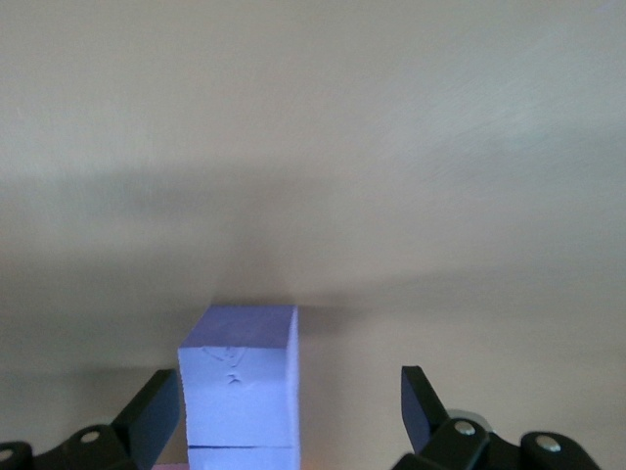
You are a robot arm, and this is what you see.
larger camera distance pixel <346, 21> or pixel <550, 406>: pixel <550, 406>
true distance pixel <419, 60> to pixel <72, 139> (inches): 8.7
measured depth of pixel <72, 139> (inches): 9.3
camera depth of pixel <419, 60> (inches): 8.9
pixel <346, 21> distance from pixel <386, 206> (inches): 4.4
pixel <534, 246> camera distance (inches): 9.7
